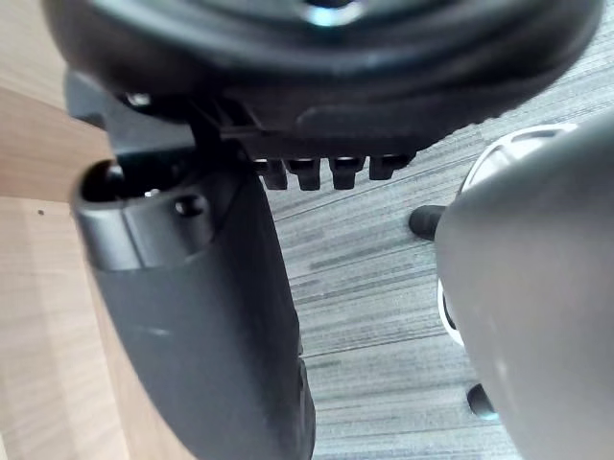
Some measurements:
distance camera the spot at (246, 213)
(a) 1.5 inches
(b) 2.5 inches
(b) 2.5 inches

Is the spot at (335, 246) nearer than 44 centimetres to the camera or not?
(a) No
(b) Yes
(a) No

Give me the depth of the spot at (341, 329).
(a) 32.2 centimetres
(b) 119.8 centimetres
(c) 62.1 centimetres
(c) 62.1 centimetres

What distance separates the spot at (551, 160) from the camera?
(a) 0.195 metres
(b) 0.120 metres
(b) 0.120 metres

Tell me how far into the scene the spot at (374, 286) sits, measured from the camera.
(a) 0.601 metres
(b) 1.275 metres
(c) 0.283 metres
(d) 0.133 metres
(a) 0.601 metres

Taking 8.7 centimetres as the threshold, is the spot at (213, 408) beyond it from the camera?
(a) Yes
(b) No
(b) No

